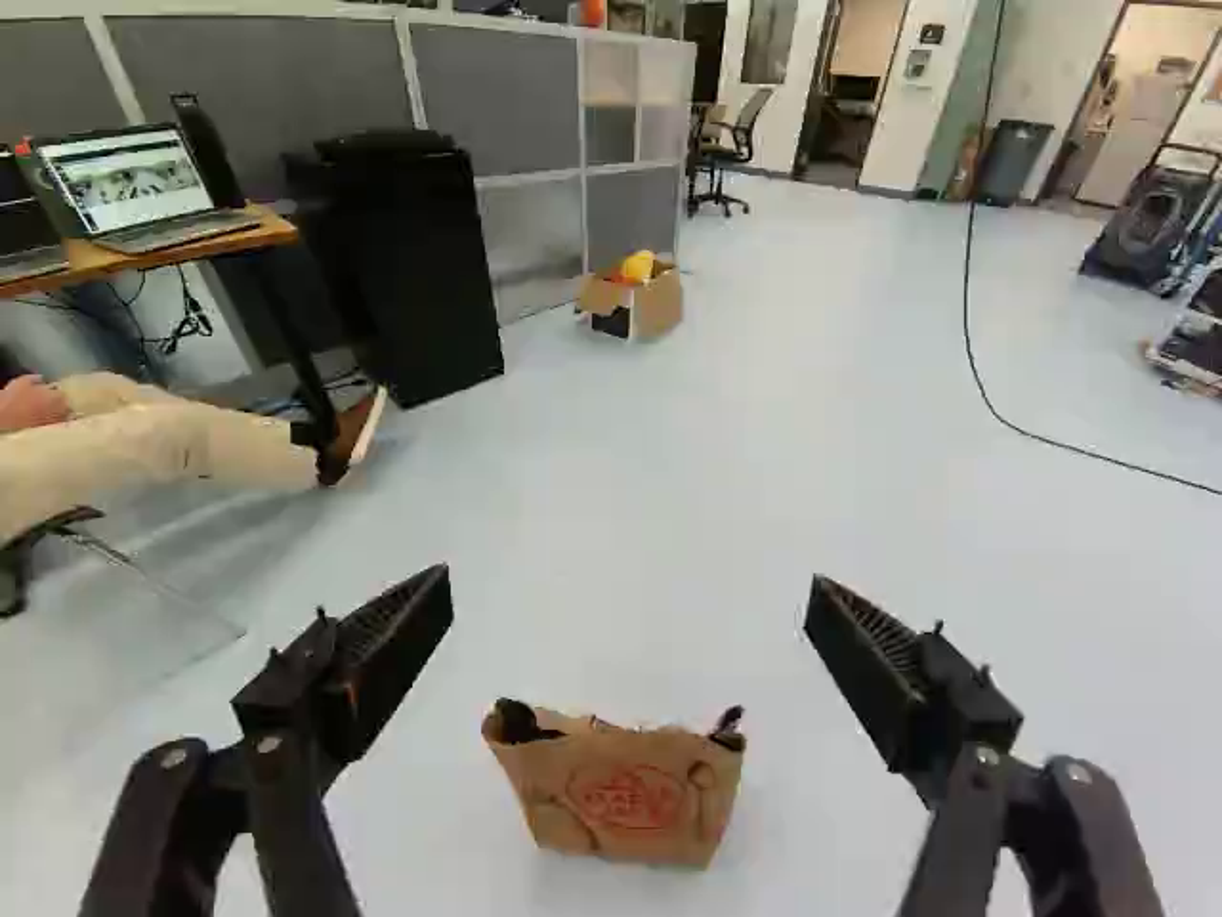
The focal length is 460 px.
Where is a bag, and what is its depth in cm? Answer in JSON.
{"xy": [621, 812], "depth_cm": 68.0}
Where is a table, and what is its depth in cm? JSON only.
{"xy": [258, 234], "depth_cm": 86.1}
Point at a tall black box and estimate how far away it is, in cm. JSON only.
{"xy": [392, 277], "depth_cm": 135.8}
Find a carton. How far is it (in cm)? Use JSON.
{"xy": [653, 308], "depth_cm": 219.6}
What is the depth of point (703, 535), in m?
1.326
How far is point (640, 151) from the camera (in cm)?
219.3
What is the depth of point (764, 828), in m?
0.808
